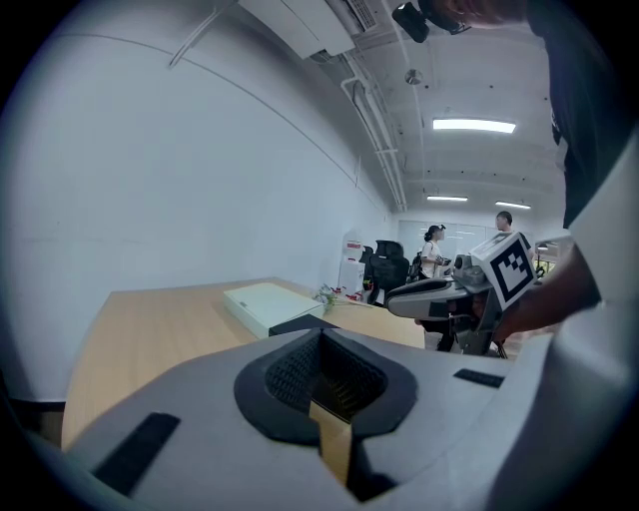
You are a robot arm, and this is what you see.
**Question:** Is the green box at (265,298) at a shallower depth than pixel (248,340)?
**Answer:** No

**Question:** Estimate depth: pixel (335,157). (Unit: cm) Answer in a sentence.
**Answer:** Pixel (335,157) appears at a camera distance of 178.8 cm.

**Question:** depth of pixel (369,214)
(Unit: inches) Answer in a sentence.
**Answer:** The depth of pixel (369,214) is 120.2 in.

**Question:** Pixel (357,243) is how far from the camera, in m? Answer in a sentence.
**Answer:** From where the picture was taken, pixel (357,243) is about 2.127 m away.

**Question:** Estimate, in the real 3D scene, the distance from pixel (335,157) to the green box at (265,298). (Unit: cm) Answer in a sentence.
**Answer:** The straight-line distance between pixel (335,157) and the green box at (265,298) is 198.6 cm.

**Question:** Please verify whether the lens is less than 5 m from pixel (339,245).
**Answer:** Yes

